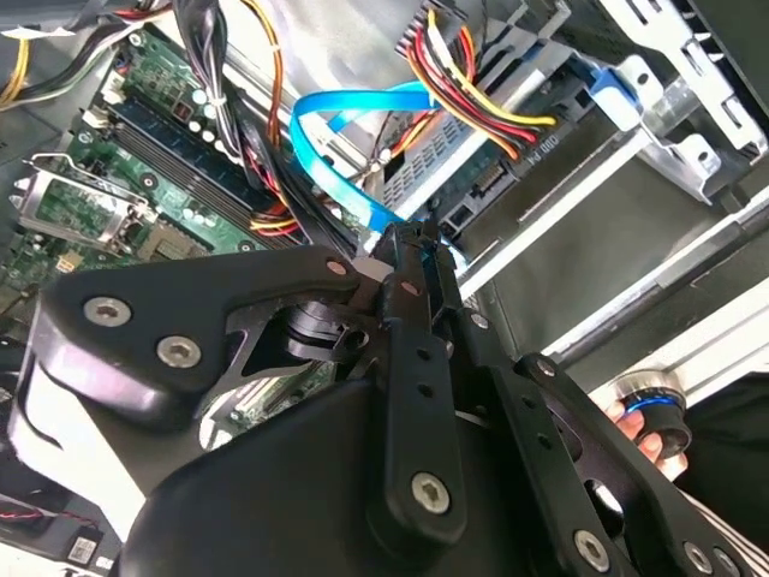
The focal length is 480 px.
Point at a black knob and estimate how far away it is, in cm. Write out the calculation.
Pixel: (661, 405)
Endpoints: (649, 388), (671, 456)
Size in pixels = √((671 - 649)² + (456 - 388)²) = 71 px
Real size ≈ 6.0 cm
Distance = focal length · real size / size in pixels = 480 · 6.0 / 71 = 40.6 cm
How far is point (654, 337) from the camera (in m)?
0.178
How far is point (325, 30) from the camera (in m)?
0.278
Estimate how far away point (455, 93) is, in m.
0.155
